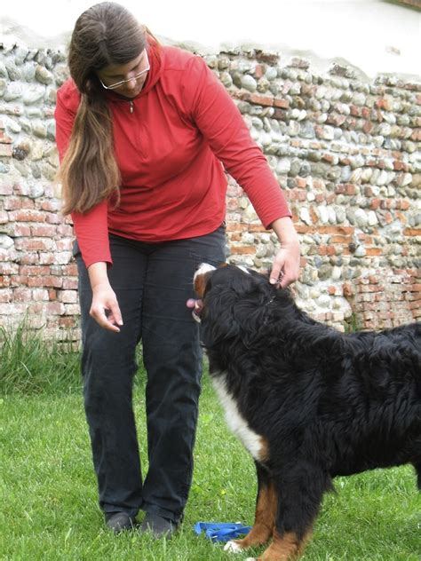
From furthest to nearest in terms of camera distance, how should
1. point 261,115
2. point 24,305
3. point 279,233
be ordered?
1. point 261,115
2. point 24,305
3. point 279,233

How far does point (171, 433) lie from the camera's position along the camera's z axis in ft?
12.1

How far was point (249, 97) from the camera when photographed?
823 cm

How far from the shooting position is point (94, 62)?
10.3 ft

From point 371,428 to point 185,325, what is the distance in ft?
2.94

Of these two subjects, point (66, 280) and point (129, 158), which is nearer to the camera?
point (129, 158)

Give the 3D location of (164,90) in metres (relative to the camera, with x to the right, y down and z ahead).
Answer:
(-0.18, -0.76, 3.38)

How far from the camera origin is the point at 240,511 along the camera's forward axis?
4.06 m

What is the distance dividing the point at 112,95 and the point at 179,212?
56 cm

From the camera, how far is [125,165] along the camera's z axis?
3.44m

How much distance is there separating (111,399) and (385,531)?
53.0 inches

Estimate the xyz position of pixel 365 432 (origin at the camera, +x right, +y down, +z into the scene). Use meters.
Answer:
(0.60, 0.59, 3.29)

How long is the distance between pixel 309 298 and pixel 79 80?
6.00 metres

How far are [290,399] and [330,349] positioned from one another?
258 millimetres

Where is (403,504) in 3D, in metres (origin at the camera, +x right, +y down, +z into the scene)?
(0.93, 1.08, 4.06)

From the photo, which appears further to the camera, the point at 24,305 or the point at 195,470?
the point at 24,305

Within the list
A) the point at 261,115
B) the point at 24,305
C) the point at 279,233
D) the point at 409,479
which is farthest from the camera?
the point at 261,115

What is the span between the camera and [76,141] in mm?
3393

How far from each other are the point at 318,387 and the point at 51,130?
4.37 metres

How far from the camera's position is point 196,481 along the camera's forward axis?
4.41m

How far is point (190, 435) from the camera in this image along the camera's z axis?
373 cm

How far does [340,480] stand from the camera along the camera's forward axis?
438 centimetres

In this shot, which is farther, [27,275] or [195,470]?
[27,275]
